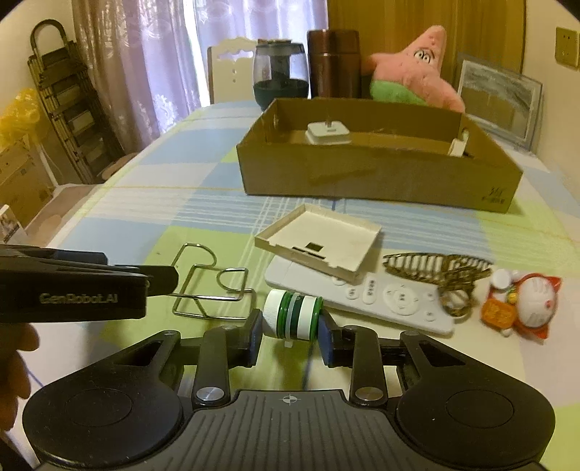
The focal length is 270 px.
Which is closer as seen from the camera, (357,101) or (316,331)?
(316,331)

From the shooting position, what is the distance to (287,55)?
1.496ft

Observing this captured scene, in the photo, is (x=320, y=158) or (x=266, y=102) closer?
(x=320, y=158)

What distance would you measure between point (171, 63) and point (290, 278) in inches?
67.53

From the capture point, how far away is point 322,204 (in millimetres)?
294

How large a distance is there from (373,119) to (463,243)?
27.9 cm

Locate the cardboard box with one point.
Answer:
[363, 174]

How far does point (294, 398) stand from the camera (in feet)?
0.19

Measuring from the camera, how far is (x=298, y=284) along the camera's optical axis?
0.19 m

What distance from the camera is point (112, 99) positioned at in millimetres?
1453

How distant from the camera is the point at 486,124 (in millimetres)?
438

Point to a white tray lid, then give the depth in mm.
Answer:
[323, 246], 223 mm

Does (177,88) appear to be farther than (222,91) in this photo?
Yes

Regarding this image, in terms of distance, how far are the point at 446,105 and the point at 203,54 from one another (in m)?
1.39

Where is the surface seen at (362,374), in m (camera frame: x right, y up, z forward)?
(0.020, -0.033, 0.066)

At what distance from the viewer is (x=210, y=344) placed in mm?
81

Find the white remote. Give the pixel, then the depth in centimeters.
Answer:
[381,301], 18.0 centimeters

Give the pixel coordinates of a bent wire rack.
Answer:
[207,286]

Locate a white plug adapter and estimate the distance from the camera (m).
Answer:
(328, 133), 0.364 m

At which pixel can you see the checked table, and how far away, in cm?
(152,203), 31.9 cm

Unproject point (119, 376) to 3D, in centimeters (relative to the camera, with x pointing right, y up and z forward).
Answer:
(-4.5, -3.3, 5.6)

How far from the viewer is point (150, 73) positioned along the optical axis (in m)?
1.29

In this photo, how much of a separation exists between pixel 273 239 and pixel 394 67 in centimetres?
45.4
